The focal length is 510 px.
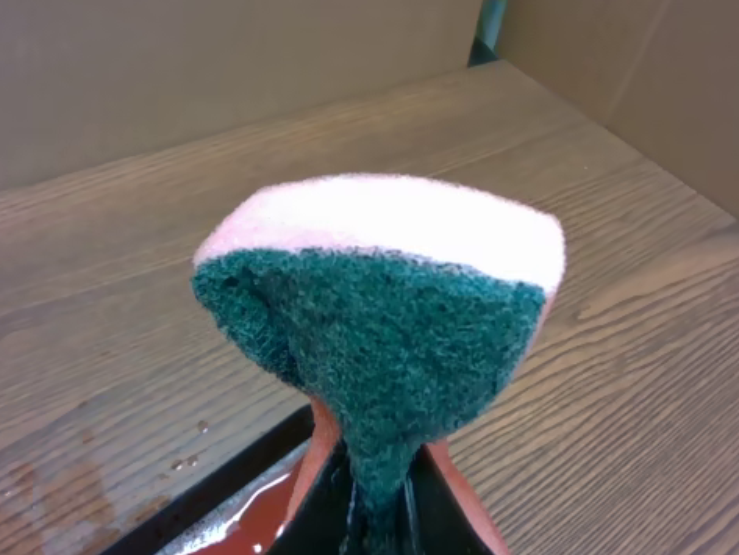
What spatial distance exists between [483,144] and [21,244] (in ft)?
1.53

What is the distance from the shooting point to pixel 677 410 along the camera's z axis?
370 millimetres

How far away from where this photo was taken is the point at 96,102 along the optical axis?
465 millimetres

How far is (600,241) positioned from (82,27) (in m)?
0.50

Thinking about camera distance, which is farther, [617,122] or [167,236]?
[617,122]

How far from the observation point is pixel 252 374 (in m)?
0.37

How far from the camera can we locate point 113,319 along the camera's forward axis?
0.39 m

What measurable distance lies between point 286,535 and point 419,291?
0.107ft

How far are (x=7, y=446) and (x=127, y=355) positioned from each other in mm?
89

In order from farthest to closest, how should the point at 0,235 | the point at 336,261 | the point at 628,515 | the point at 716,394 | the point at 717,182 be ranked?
the point at 717,182, the point at 0,235, the point at 716,394, the point at 628,515, the point at 336,261

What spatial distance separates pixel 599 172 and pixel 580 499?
364 mm

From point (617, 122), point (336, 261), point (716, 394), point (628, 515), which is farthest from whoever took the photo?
point (617, 122)

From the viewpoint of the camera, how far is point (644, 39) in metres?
0.53

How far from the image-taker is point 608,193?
53.1cm

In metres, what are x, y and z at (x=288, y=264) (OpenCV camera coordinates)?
(-0.011, -0.002, 0.066)

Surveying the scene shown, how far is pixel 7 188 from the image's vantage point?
47.3cm

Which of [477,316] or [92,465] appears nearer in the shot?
[477,316]

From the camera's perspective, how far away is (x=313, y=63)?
0.56m

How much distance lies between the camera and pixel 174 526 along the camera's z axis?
0.28 meters

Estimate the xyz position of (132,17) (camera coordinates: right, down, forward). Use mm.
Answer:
(-204, -223, 435)

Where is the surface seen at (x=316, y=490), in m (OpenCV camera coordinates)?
(-0.007, 0.029, 0.069)

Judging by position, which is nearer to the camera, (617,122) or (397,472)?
(397,472)

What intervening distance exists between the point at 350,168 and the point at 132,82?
0.22 metres
